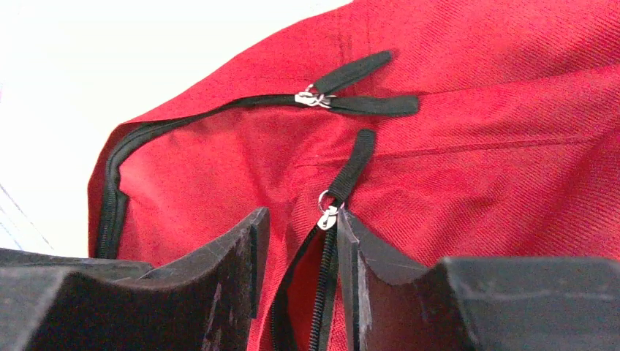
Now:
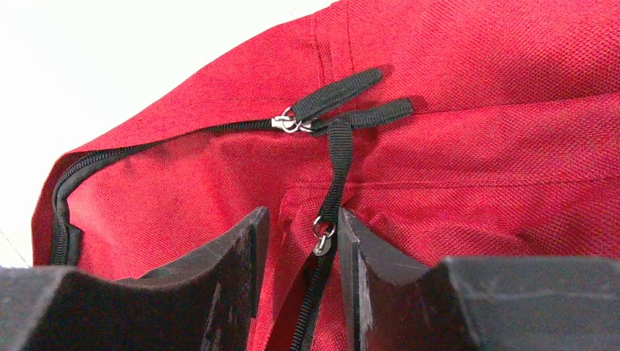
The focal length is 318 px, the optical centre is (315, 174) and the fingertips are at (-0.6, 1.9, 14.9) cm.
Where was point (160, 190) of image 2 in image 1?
[198, 160]
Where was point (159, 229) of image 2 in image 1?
[197, 194]
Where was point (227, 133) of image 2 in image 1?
[257, 107]
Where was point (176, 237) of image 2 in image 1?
[211, 202]
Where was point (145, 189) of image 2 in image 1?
[186, 158]
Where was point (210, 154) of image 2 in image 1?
[241, 126]
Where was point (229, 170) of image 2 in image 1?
[257, 140]
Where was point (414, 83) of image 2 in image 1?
[419, 65]
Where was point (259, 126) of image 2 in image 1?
[285, 101]
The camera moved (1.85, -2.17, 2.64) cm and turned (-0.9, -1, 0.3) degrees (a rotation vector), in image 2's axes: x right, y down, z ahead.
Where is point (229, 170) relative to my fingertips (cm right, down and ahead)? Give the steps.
Same point in image 1: (257, 140)
Lens distortion: small
Without the rotation = (257, 140) rotated by (0.9, 1, -0.3) degrees = (262, 135)
Parallax in y = 135 − 170 = -35 px
Pixels from centre = 135 − 174 = -39 px
Depth = (focal length × move down − pixels from centre × move ahead) / parallax = (318 × (-2.17) − (-39) × 2.64) / (-35) = (-690.06 − (-102.96)) / (-35) = -587.1 / (-35) = 16.8 cm
Right of the camera = (x − centre x) × depth / focal length = (229 − 315) × 16.8 / 318 = -4.5 cm
Down from the camera = (y − centre y) × depth / focal length = (170 − 174) × 16.8 / 318 = -0.2 cm
Offset = (right, down, depth) − fingertips = (-4.5, -0.2, 16.8) − (-0.6, 1.9, 14.9) = (-3.9, -2.1, 1.9) cm
Would closing now pinch that exact spot? no
